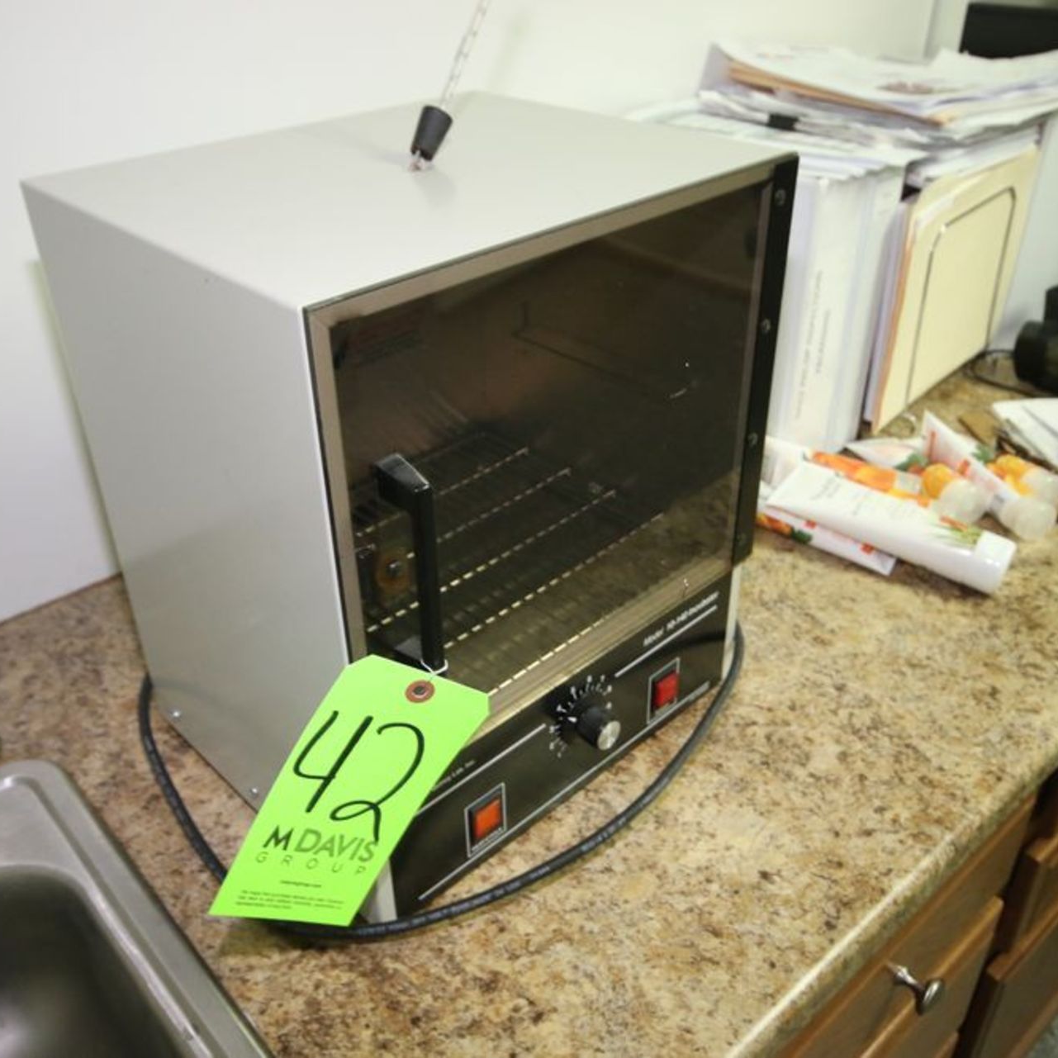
camera range to the green paper tag @ <350, 792> (cm) = 74.7
depth margin the stack of papers @ <889, 211> over the oven control panel @ <559, 744> (cm) = 30.3
extra camera distance the spot at pixel <936, 635> compared to the black rubber power cord @ <461, 903> (cm) = 21.8
distance camera to the spot at pixel <528, 864> (cm) = 87.0
the wire shelf inside oven @ <515, 557> depth from viewpoint (cm) = 87.5
distance between the laboratory incubator oven @ <431, 430> and the black rubber power cord @ <461, 903> (cm) = 29.0
the laboratory incubator oven @ <431, 430> distance to camera (cm) = 81.8
estimated 3D distance, the stack of papers @ <889, 211> to the green paper tag @ <350, 792> (cm) = 72.3
